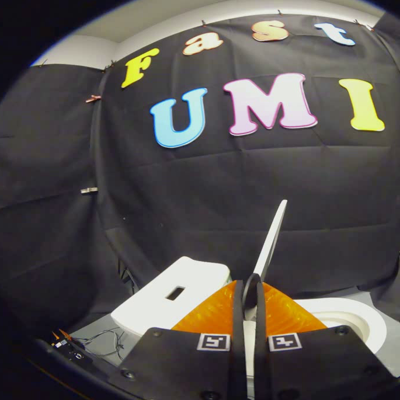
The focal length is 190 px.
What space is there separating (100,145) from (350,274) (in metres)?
1.741

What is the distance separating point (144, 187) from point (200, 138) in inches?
16.73

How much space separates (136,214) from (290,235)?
2.764ft

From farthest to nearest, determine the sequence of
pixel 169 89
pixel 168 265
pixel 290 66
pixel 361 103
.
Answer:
pixel 168 265, pixel 169 89, pixel 290 66, pixel 361 103

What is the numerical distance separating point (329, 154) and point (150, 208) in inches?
36.00

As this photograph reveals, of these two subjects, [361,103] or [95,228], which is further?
[95,228]

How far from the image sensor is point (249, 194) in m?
0.763

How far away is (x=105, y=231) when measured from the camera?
1.209 meters

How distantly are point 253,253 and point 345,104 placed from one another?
2.864 feet

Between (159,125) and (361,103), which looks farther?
(159,125)

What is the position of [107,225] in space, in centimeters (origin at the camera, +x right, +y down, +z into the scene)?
(-64.4, 18.1, 119.9)

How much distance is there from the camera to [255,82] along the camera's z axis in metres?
0.681

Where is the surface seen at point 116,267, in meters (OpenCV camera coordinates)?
(-0.647, 0.544, 1.248)

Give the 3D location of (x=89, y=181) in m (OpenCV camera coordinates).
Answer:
(-0.777, -0.149, 1.162)

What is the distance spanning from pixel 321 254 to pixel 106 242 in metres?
1.321

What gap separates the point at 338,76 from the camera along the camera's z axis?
1.665 feet

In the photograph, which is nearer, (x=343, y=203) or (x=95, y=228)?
(x=343, y=203)

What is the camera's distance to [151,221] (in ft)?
3.445

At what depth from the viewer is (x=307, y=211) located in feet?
2.191

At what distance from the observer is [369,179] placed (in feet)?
1.739

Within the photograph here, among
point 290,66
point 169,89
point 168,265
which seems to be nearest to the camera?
point 290,66

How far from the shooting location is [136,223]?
1107 millimetres

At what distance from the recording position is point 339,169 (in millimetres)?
580
